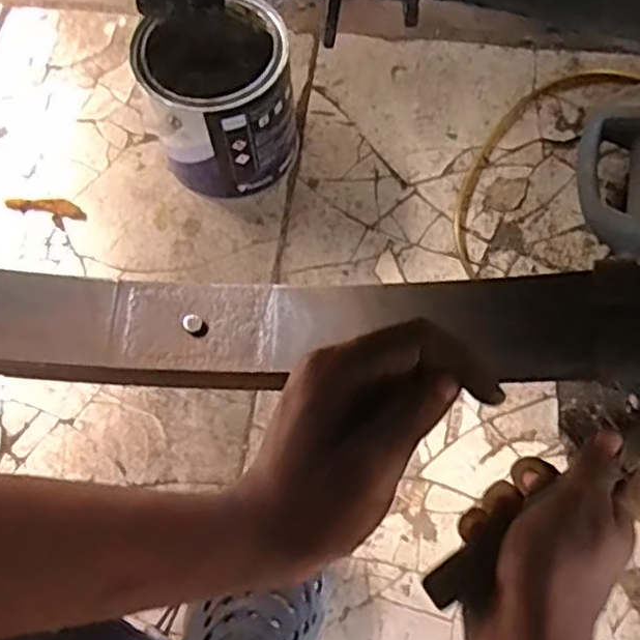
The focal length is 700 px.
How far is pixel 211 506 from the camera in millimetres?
286

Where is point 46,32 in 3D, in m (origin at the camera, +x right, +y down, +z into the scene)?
(-0.325, -0.341, 0.847)

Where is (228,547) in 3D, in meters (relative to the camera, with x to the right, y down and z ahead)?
(-0.037, 0.091, 0.284)

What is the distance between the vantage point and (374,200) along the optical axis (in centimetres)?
77.4

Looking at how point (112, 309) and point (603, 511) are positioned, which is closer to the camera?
point (603, 511)

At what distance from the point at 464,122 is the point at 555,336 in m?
0.429

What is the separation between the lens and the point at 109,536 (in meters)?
0.275

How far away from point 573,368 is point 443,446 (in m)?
0.269

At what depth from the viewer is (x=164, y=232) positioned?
76.3 centimetres

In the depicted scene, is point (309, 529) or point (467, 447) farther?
point (467, 447)

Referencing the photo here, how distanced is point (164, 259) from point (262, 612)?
37.3 centimetres

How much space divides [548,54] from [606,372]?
0.534 m

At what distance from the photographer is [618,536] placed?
0.343 metres

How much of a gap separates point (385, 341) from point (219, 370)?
0.601ft

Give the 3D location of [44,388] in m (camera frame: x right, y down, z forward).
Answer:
(-0.270, 0.068, 0.700)

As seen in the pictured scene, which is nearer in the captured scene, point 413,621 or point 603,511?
point 603,511

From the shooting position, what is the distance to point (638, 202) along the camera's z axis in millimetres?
697

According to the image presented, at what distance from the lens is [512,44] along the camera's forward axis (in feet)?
2.697

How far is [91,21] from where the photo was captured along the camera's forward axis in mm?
850

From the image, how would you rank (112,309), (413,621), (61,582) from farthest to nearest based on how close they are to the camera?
(413,621), (112,309), (61,582)

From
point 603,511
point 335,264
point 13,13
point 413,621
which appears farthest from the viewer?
point 13,13

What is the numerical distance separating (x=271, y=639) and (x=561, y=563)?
30.4cm

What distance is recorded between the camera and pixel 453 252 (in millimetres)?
750
